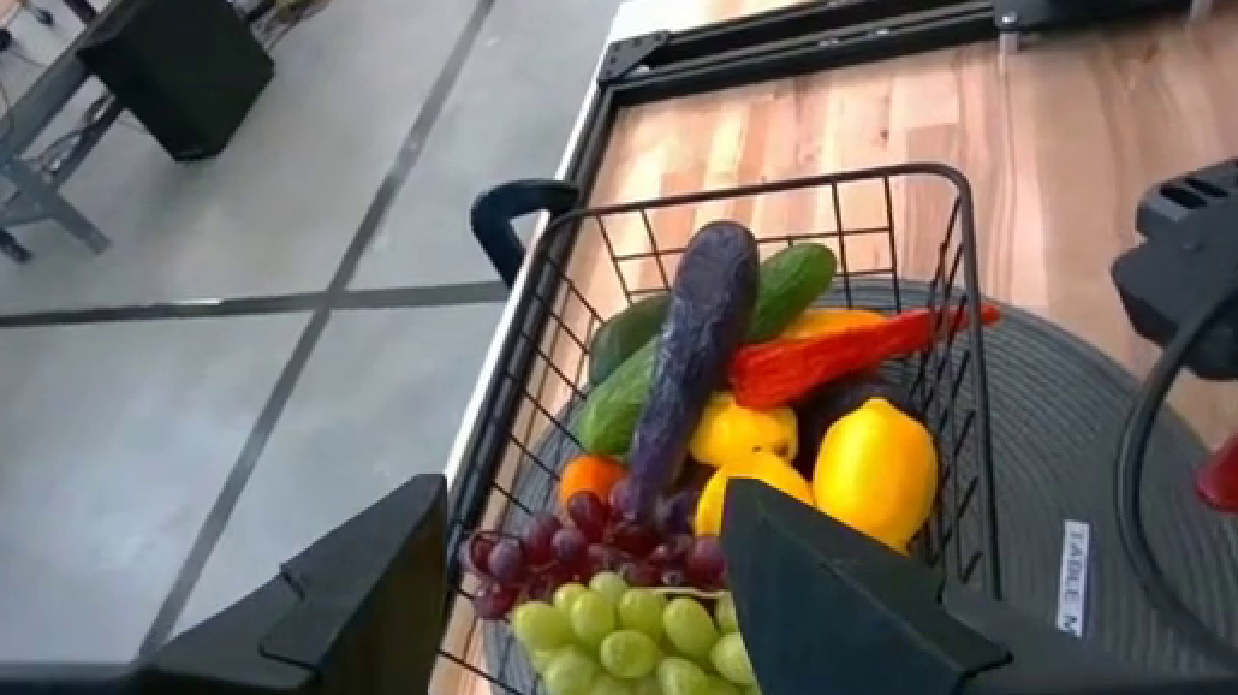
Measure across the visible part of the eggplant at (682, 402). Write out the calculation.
True size ≈ 15.0 cm
Endpoints: (649, 520), (734, 221)
Apparent size = √((734 - 649)² + (520 - 221)²) = 311 px
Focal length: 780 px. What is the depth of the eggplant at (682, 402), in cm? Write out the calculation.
Depth = focal length × true size / apparent size = 780 × 15.0 / 311 = 37.6 cm
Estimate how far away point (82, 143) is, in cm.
313.6
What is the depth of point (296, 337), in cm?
220.7
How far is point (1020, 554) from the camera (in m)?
0.36
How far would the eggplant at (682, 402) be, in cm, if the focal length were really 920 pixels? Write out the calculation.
Depth = focal length × true size / apparent size = 920 × 15.0 / 311 = 44.4 cm
